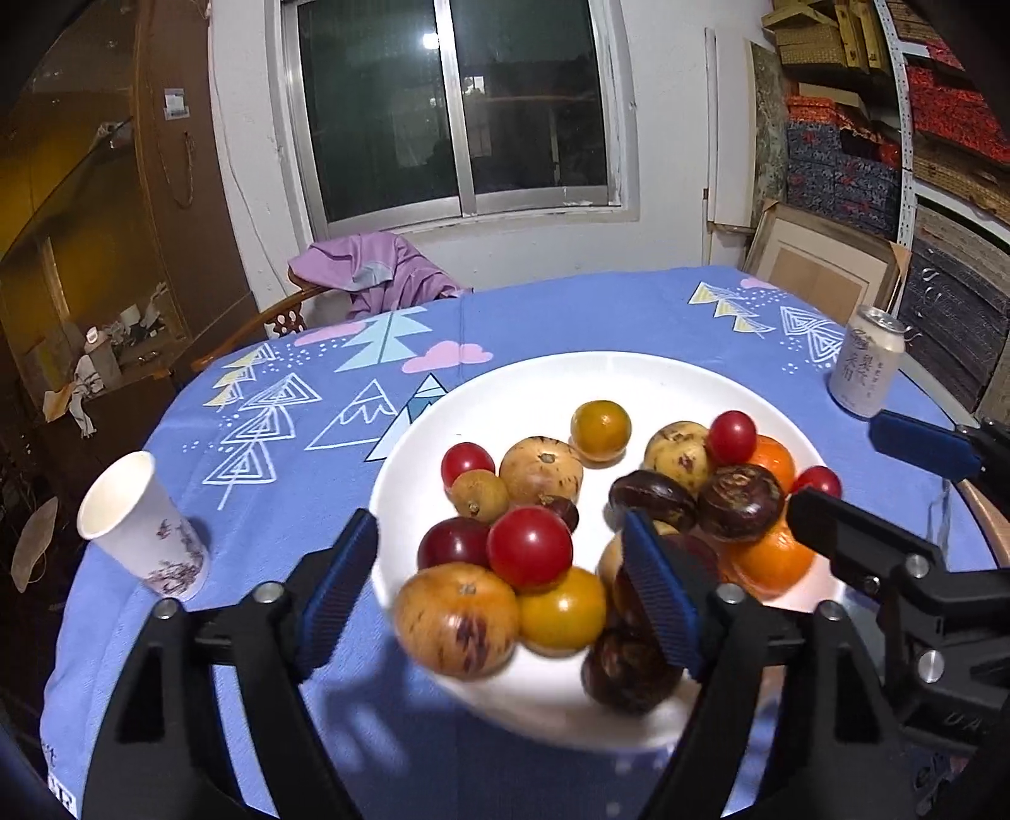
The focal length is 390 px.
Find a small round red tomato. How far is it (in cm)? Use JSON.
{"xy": [528, 542], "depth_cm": 12.4}
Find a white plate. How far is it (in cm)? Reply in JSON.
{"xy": [538, 699], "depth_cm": 11.9}
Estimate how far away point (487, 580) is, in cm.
12.4
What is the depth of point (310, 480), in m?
0.255
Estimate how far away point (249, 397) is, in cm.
35.9
